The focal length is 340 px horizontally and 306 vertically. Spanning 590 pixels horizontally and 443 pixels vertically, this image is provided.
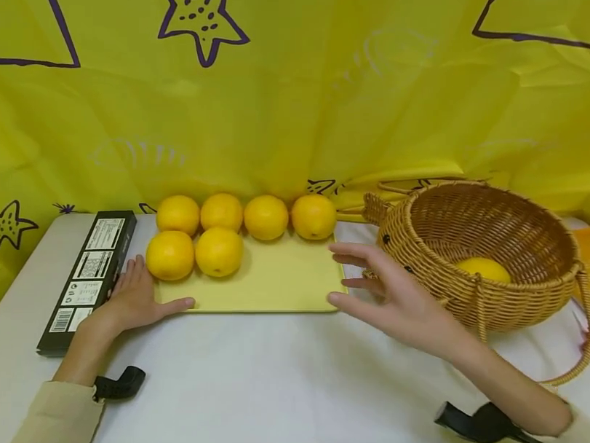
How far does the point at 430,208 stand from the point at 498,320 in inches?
9.07

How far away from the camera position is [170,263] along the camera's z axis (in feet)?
1.618

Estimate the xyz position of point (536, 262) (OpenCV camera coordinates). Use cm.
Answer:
(34.4, 6.5, 54.6)

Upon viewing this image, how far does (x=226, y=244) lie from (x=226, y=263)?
0.104 feet

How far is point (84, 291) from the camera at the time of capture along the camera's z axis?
0.470 m

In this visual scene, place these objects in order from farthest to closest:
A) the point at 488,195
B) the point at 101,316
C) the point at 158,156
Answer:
1. the point at 488,195
2. the point at 158,156
3. the point at 101,316

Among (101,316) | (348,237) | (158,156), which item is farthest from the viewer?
(348,237)

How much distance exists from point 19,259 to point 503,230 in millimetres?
817

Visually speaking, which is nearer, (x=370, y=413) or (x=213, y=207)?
(x=370, y=413)

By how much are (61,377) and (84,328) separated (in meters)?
0.062

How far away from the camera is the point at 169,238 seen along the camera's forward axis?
0.510m

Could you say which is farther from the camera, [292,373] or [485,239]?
[485,239]

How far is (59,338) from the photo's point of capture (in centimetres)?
42.5

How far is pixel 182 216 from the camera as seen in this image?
55.4cm

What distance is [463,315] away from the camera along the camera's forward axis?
1.419 feet

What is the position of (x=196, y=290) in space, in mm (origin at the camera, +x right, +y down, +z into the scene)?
(-154, 120, 522)

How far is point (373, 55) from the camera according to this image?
0.442 metres

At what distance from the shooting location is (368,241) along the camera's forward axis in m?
0.614

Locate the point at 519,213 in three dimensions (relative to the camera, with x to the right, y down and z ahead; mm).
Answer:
(325, -13, 551)

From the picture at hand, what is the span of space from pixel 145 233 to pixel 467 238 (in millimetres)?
565

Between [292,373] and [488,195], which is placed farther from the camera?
[488,195]

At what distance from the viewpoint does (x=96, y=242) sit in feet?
1.769

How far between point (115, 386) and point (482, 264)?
1.638 feet
